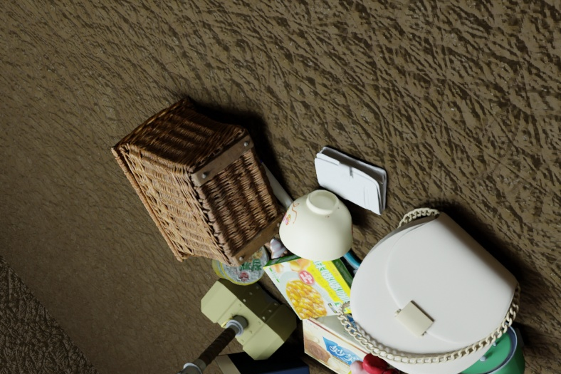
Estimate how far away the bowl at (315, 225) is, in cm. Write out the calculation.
Edge pixels: (279, 226), (352, 226)
Actual size ≈ 11.3 cm
Size in pixels = 352 − 279 = 73 px
Focal length ≈ 650 px
Distance = focal length × actual size ÷ size in pixels = 650 × 11.3 ÷ 73 = 100.6 cm
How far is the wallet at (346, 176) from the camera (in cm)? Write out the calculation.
Edge pixels: (314, 161), (386, 194)
Actual size ≈ 11.7 cm
Size in pixels = √((386 − 314)² + (194 − 161)²) = 79 px
Distance = focal length × actual size ÷ size in pixels = 650 × 11.7 ÷ 79 = 96.3 cm
